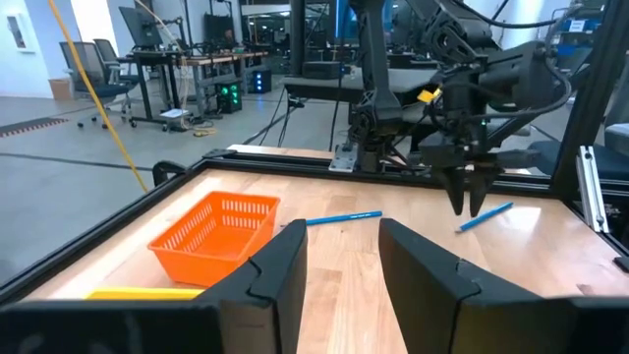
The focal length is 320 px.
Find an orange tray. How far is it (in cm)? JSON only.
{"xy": [223, 230], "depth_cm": 48.4}
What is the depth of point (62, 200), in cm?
236.0
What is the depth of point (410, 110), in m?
0.977
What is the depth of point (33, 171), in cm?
287.0
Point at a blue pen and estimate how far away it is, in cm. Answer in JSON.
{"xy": [492, 212], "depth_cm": 53.8}
